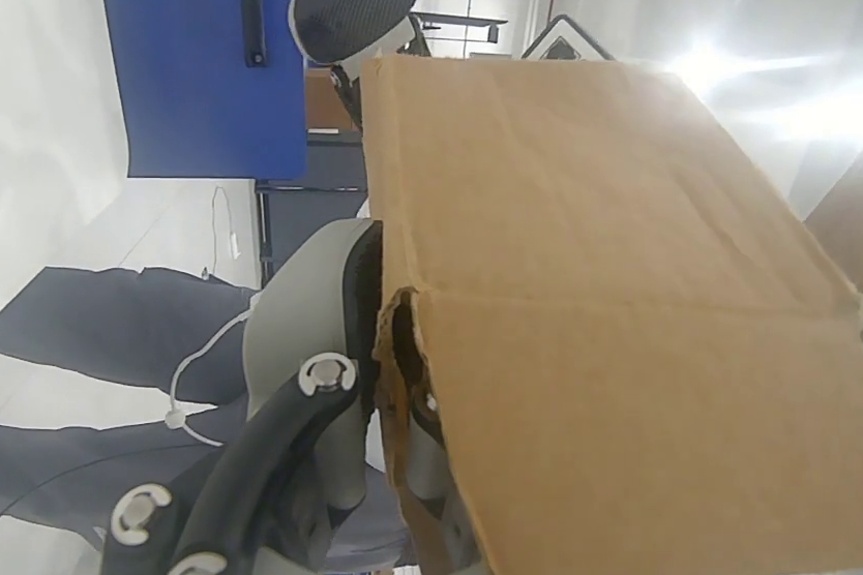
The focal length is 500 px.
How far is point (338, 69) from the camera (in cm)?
22.0
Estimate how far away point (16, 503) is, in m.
0.73
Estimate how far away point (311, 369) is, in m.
0.09
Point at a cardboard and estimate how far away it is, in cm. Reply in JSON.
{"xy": [636, 343], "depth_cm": 7.7}
